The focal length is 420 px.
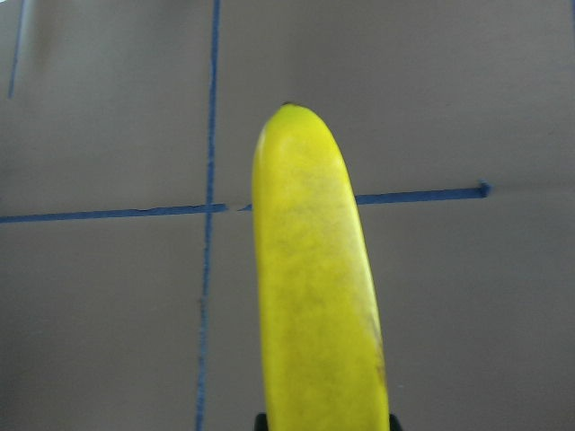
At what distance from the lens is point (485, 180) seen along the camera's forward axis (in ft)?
1.284

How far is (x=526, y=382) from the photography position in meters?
0.352

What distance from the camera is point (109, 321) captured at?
53.1 cm

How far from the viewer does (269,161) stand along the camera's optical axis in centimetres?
13.7

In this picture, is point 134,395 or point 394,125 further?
point 134,395

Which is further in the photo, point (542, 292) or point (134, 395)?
point (134, 395)

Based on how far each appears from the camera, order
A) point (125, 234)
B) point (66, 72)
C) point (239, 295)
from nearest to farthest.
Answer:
point (239, 295) → point (125, 234) → point (66, 72)

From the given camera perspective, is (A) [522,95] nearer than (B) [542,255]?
No

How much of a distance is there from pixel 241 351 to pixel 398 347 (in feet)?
0.555

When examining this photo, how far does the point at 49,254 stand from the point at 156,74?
29.7 cm

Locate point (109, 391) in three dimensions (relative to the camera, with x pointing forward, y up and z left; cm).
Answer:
(51.3, -21.9, 22.2)

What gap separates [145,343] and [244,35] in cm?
40.3

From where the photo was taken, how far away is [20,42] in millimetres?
706

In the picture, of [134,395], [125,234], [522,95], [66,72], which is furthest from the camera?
[66,72]

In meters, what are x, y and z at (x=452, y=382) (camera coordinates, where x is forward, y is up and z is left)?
(0.373, -0.151, -0.147)

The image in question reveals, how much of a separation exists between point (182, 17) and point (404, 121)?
1.147 ft

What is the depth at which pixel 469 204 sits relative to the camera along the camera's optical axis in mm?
393

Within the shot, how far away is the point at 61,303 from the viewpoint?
0.568 m

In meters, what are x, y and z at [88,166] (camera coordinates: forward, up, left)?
(0.593, 0.068, 0.286)

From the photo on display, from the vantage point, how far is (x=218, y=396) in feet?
1.496

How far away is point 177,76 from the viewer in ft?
1.832

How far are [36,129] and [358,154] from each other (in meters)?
0.518

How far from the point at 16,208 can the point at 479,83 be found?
0.658 meters
